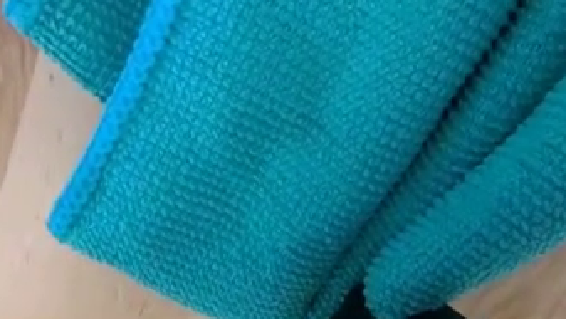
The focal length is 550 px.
Determine whether the surface at (x=111, y=227) is positioned at a distance of less than 7.1 cm from the camera. (Y/N)
N

The teal towel @ (x=383, y=292) is how far from the camera?
About 8.8 cm from the camera.

which one closer to camera, the surface at (x=56, y=259) or the surface at (x=471, y=219)?
It looks like the surface at (x=471, y=219) is nearer.

How far is the surface at (x=269, y=230) from me, looking through this camera?
It's 9.1 cm away.

camera to the surface at (x=188, y=131) distance pls
That's 8.7 cm.

